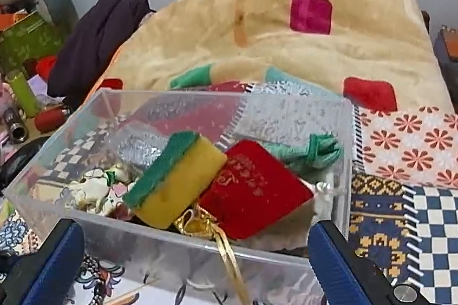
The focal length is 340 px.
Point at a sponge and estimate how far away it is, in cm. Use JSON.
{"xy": [181, 179], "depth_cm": 20.7}
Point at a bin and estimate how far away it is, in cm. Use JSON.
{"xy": [106, 230], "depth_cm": 21.1}
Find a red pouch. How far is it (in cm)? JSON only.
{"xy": [254, 195], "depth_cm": 20.2}
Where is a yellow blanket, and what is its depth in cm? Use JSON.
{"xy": [285, 35], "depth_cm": 61.4}
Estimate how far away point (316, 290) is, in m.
0.175
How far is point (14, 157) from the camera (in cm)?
78.9
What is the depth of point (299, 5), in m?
0.617
